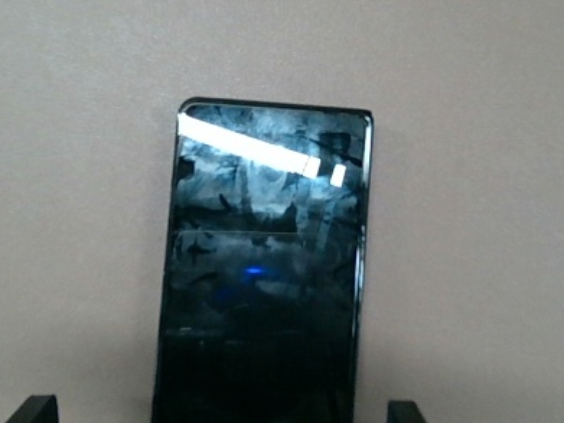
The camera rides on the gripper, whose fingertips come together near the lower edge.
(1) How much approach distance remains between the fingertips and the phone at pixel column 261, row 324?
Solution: Approximately 3.0 cm.
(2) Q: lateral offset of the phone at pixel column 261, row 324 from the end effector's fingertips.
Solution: 1.0 cm right.
